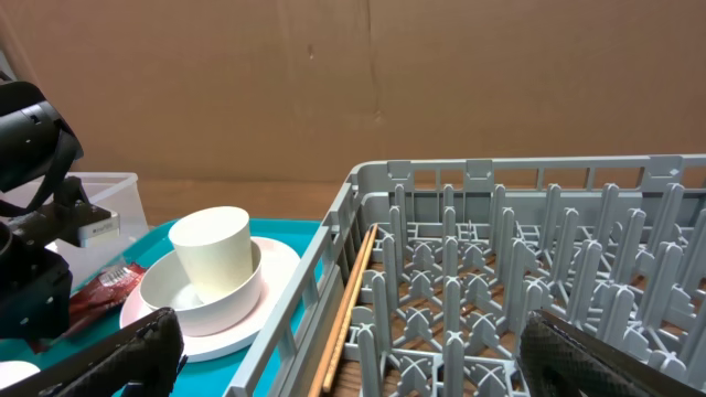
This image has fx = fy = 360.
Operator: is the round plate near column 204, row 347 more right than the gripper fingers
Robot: no
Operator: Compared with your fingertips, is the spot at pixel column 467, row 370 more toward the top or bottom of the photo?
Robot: bottom
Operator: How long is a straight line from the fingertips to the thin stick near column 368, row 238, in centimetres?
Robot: 34.3cm
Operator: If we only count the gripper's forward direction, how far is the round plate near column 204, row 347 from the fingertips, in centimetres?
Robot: 15.7cm
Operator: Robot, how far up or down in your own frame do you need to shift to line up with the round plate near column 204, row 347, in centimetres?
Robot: 18.0cm down
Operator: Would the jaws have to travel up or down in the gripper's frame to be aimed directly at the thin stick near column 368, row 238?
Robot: down
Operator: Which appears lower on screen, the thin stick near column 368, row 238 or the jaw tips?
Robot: the jaw tips
